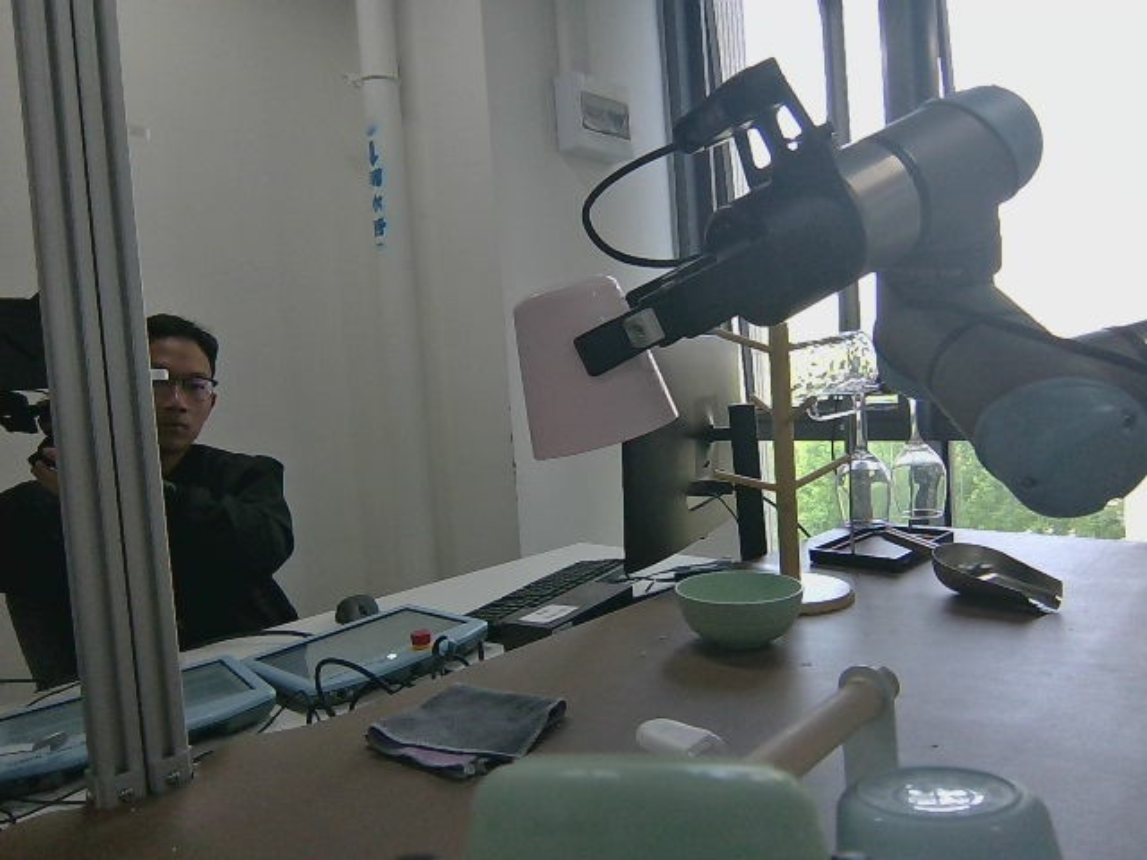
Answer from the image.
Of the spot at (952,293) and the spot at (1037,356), the spot at (952,293) is higher.
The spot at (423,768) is 0.0 centimeters above the table.
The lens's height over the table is 27.7 centimeters.
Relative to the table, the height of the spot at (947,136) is 40.7 centimeters.
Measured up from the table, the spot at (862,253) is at 34.0 centimeters.
